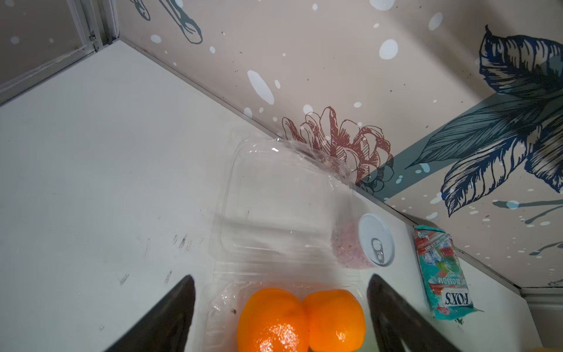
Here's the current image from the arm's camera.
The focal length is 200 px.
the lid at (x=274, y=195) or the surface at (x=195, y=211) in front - the surface at (x=195, y=211)
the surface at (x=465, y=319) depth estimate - 41 cm
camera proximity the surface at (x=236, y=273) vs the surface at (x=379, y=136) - the surface at (x=236, y=273)
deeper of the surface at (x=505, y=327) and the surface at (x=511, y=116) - the surface at (x=505, y=327)
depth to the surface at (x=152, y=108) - 29 cm
